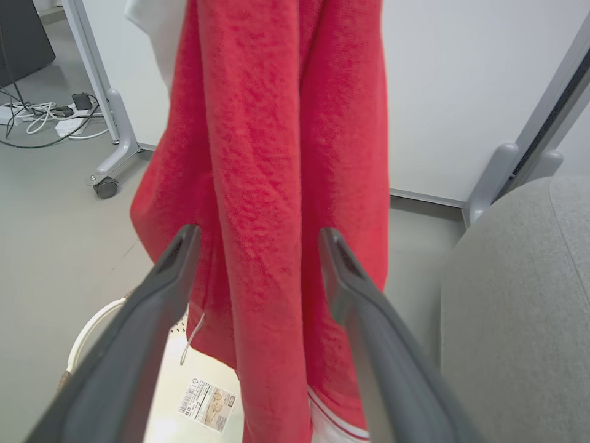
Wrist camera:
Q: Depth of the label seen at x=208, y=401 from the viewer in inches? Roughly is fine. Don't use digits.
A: Nineteen inches
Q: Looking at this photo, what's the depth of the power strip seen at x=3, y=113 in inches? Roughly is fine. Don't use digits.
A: Forty-four inches
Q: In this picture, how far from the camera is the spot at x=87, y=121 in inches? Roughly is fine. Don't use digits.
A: Forty-three inches
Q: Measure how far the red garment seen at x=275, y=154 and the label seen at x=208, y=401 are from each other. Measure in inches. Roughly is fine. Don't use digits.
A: Twenty inches
